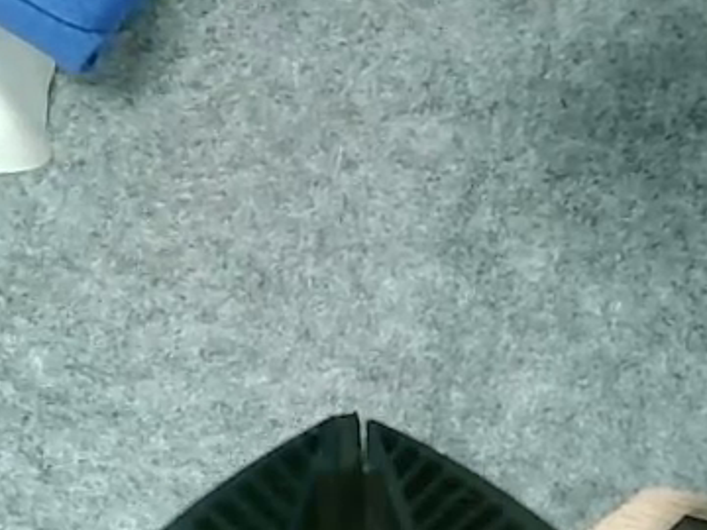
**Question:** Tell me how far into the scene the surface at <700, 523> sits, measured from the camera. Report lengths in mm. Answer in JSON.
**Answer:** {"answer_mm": 202}

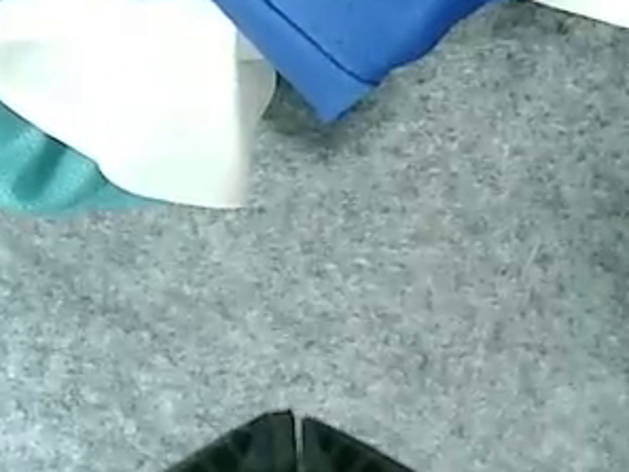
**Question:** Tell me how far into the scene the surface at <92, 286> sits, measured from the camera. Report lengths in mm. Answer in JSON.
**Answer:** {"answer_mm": 234}

